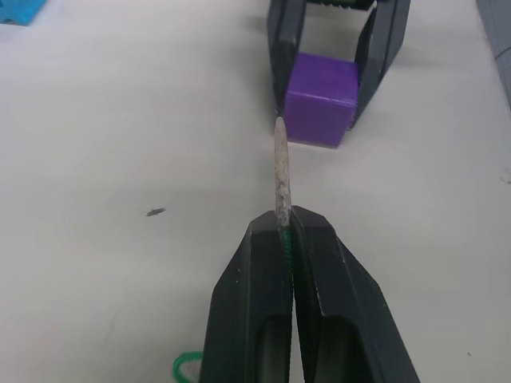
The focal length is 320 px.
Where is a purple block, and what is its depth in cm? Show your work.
Location: (320, 103)
Endpoints: (285, 94), (355, 108)
Apparent span = √((355 - 285)² + (108 - 94)²) = 71 px
True span ≈ 3.0 cm
Distance = focal length · true span / apparent span = 320 · 3.0 / 71 = 13.5 cm
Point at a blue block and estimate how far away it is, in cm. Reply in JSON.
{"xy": [17, 15], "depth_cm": 19.2}
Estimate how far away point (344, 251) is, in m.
0.070
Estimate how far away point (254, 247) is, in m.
0.072
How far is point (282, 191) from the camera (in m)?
0.097
